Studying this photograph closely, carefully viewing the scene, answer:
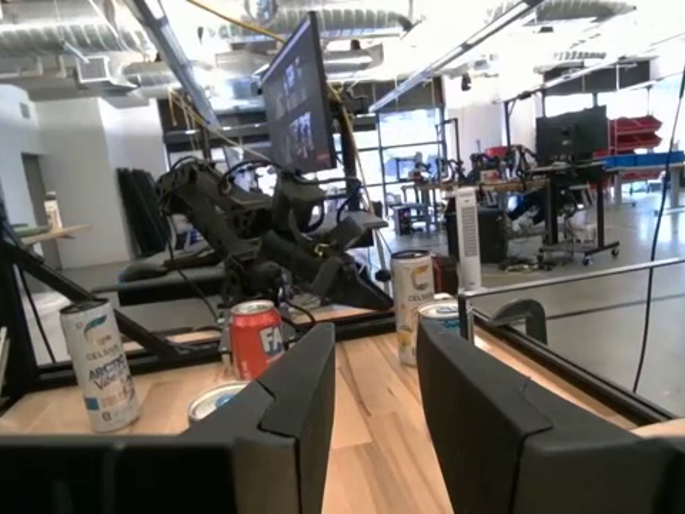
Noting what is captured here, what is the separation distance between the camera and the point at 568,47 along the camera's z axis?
17.444ft

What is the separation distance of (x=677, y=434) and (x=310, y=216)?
17.88 inches

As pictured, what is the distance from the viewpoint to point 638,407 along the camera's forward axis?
458 millimetres

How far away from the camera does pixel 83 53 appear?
4.003 m

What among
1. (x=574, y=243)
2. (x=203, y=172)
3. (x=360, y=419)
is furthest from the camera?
(x=574, y=243)

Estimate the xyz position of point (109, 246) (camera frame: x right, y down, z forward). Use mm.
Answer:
(-2748, -125, 5415)

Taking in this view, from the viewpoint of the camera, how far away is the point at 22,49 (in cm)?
376.2

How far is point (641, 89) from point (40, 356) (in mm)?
6327

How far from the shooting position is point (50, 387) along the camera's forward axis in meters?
0.707

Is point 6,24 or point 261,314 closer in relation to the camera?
point 261,314

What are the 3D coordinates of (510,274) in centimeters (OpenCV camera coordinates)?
(157.4, 16.8, 436.5)

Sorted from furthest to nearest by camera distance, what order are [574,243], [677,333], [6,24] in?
[574,243]
[6,24]
[677,333]

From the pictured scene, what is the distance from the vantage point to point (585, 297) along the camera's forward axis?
3.555 m

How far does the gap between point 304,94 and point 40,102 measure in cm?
531.9

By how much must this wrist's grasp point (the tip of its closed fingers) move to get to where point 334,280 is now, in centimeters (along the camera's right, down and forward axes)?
(-1.9, 1.1, 48.0)

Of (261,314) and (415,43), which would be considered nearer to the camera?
(261,314)

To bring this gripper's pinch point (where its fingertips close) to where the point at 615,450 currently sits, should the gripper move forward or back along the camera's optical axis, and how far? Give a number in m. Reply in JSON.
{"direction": "back", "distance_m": 0.066}

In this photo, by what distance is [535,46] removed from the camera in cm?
533.2

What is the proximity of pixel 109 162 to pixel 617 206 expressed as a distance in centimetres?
606.7

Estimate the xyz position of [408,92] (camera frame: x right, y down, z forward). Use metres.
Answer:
(0.772, -1.917, 5.411)

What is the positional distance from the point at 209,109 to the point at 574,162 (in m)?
3.672

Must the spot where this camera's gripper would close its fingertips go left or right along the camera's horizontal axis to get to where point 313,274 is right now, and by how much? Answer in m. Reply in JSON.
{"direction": "left", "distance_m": 0.049}

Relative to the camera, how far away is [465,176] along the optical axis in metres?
5.264

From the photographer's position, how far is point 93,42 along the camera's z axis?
3863 mm

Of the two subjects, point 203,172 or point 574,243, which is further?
point 574,243

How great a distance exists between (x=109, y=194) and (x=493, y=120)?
15.038 feet

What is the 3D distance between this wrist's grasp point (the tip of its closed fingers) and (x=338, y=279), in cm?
48.2
